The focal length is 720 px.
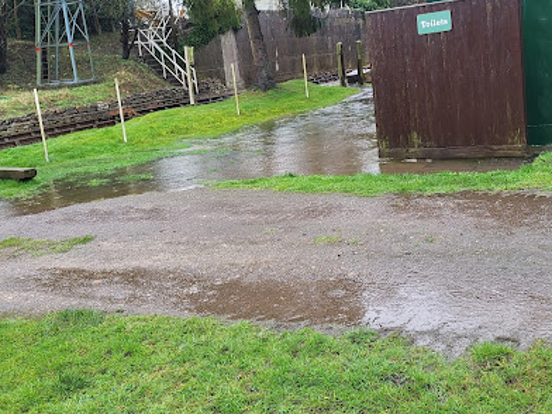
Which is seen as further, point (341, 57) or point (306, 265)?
point (341, 57)

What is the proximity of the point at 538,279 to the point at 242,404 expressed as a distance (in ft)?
7.77

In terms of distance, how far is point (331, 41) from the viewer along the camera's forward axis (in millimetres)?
39024

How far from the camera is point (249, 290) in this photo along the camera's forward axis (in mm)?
5377

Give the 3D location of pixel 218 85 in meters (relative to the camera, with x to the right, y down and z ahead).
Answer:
(-2.45, -5.24, 30.97)

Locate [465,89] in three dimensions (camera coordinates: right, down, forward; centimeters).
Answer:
(267, -165, 1005)

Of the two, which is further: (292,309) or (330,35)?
(330,35)

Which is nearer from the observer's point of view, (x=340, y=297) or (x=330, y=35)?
(x=340, y=297)

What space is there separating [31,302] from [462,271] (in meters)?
3.33

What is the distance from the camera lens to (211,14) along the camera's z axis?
958 inches

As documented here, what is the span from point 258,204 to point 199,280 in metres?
2.87

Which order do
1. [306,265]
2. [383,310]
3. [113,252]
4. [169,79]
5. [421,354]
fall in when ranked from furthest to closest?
1. [169,79]
2. [113,252]
3. [306,265]
4. [383,310]
5. [421,354]

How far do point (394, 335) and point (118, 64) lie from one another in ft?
95.1

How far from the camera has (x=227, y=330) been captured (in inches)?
181

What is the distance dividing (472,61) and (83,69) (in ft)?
77.6

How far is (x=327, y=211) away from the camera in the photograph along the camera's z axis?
7733mm

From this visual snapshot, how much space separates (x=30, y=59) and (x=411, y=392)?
30.5 meters

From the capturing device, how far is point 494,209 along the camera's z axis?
6951mm

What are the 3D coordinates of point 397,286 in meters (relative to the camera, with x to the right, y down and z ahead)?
(0.87, 0.57, 5.09)

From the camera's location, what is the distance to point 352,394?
3.57 metres

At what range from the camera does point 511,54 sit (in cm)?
956

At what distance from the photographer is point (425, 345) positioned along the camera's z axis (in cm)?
404

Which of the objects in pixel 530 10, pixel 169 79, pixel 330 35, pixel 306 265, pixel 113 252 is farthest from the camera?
pixel 330 35
